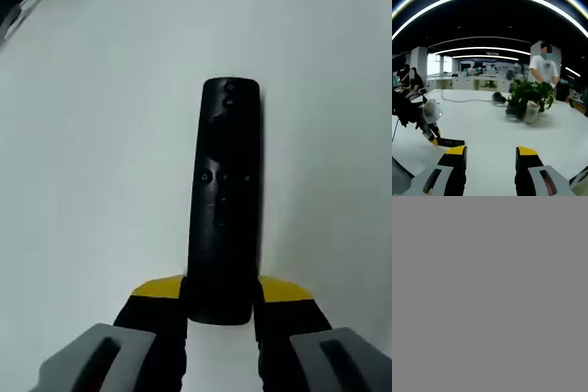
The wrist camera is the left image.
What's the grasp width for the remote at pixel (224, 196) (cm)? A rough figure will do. 4 centimeters
